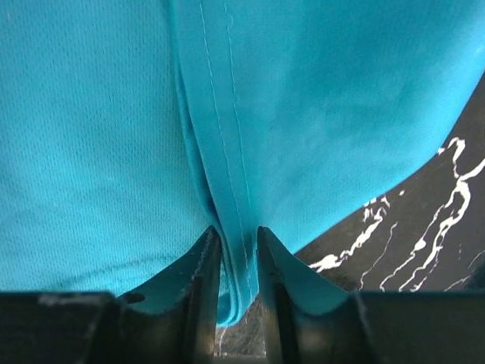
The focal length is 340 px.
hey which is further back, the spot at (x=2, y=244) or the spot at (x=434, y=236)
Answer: The spot at (x=434, y=236), by depth.
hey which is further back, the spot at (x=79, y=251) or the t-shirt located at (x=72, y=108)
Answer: The spot at (x=79, y=251), by depth.
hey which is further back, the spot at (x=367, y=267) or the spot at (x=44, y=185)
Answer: The spot at (x=367, y=267), by depth.
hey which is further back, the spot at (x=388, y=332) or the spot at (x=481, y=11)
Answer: The spot at (x=481, y=11), by depth.
